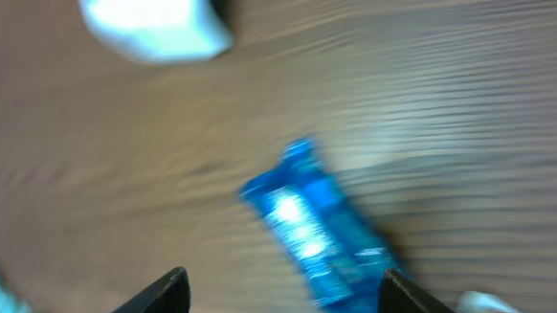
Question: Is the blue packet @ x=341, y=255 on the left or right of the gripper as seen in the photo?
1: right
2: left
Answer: 1: right

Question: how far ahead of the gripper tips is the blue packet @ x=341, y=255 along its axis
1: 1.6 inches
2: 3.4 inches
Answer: 2: 3.4 inches

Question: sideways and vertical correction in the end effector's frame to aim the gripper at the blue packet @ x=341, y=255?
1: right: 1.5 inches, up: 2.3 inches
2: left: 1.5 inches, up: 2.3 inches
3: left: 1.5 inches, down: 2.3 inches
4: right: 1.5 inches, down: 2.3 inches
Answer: 4: right: 1.5 inches, down: 2.3 inches

